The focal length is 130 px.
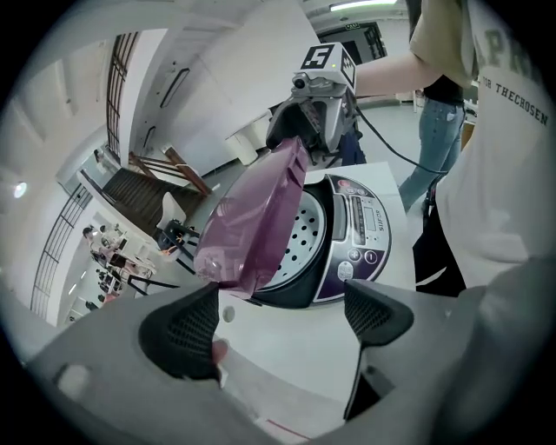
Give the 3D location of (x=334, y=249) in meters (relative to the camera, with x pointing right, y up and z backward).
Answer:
(0.064, -0.036, -0.145)

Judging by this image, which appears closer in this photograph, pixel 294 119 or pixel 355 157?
pixel 294 119

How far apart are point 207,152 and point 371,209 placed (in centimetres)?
433.7

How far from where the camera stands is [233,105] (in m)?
2.12

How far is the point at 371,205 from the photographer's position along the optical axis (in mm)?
170

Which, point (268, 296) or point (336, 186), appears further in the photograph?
point (336, 186)

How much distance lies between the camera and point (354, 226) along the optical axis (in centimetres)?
15.5

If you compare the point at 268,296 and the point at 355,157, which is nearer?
the point at 268,296

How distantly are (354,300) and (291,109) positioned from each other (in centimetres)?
27.9

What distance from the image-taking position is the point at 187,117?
2.44 meters

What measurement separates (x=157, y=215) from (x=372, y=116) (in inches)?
225.14

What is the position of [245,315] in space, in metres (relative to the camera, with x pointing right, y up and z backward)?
(-0.109, -0.308, -0.350)

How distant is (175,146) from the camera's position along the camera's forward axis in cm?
329.9

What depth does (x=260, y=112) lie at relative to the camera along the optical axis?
217.5cm

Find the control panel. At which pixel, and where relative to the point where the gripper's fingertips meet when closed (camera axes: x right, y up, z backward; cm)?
[360,230], offset (9.4, 3.8, -4.0)

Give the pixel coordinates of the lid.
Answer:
(256,221)

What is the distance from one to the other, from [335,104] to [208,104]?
351.8cm

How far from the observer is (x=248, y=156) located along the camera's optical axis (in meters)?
2.58

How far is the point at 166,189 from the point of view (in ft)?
9.23
